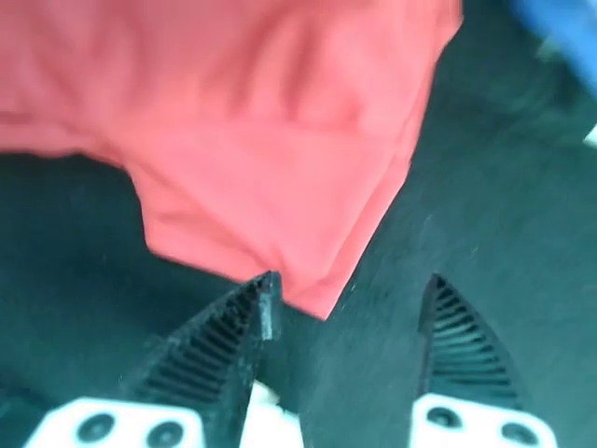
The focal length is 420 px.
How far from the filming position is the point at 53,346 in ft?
0.82

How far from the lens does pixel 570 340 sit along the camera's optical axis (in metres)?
0.25

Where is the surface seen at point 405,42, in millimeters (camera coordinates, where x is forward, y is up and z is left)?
(189, 81, -43)

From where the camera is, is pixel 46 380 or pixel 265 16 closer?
pixel 265 16

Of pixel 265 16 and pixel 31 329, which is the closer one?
pixel 265 16

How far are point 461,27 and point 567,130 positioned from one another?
0.07 metres

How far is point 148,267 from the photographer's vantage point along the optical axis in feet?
0.78

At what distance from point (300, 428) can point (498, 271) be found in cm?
15.6

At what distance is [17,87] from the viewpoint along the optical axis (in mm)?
198

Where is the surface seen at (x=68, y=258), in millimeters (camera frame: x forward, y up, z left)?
(235, -19, 134)

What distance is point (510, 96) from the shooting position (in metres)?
0.21

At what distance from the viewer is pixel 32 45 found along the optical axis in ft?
0.63

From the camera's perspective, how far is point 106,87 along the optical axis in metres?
0.19

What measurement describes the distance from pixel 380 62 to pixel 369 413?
0.676 feet

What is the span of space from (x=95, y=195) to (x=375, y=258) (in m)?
0.15

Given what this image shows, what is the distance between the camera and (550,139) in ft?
0.70

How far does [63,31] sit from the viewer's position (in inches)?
7.46

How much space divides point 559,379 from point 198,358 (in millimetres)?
249

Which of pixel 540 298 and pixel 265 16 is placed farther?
pixel 540 298

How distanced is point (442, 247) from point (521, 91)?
8.8 centimetres

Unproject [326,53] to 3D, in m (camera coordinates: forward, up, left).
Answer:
(0.182, 0.073, -0.008)
